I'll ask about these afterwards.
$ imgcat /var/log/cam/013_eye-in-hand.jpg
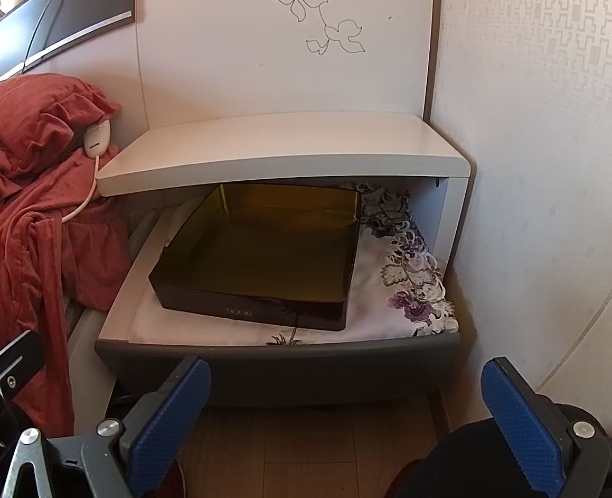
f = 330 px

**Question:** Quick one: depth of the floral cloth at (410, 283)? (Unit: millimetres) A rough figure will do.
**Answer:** About 447mm from the camera.

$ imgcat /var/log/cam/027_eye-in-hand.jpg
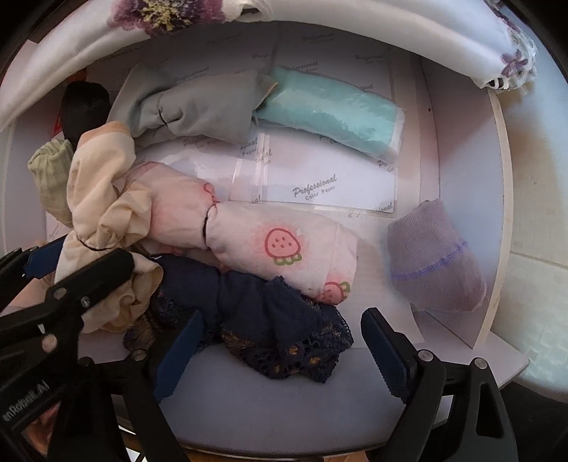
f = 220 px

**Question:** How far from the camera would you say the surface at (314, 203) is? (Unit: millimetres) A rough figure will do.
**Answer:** The surface at (314, 203) sits about 360mm away.

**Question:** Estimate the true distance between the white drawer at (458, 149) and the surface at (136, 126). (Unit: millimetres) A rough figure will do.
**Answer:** That's roughly 555mm.

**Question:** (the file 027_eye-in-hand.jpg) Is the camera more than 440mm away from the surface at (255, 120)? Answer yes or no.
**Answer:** No

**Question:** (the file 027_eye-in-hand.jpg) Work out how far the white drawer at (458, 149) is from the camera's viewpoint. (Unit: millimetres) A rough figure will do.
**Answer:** It's roughly 266mm from the lens.

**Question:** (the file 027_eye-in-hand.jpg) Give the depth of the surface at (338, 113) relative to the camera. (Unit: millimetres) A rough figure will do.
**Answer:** Somewhere near 275mm.

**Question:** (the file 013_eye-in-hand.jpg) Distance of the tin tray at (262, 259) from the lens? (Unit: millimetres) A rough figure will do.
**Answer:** The camera is 531mm from the tin tray at (262, 259).

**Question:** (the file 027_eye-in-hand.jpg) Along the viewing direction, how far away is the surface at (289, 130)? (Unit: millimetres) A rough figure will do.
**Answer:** It's about 342mm away.

